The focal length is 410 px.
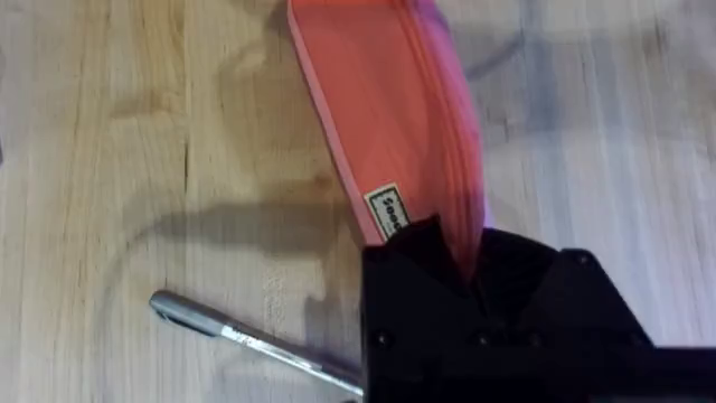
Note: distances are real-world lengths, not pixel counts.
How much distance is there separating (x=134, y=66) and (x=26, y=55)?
66 millimetres

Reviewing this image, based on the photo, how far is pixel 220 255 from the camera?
0.819ft

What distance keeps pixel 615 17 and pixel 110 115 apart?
35.8 cm

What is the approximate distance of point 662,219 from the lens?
0.280 meters

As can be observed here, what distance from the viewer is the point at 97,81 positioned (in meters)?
0.258

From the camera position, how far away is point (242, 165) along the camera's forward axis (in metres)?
0.259

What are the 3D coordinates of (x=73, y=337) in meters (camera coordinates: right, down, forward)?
(-0.163, 0.076, 0.235)

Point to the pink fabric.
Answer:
(386, 124)

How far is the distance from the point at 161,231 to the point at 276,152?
85 millimetres

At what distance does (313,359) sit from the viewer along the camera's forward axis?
0.244m

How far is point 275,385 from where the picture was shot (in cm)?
24.2

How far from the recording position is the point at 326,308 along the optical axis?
0.823 ft

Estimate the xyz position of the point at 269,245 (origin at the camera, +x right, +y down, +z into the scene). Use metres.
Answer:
(-0.053, 0.025, 0.253)

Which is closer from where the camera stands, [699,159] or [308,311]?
[308,311]

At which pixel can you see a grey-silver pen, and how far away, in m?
[241, 337], 0.238 m

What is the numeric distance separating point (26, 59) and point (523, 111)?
1.065 ft

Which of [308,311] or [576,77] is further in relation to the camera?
[576,77]

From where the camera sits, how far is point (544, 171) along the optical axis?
27.7cm
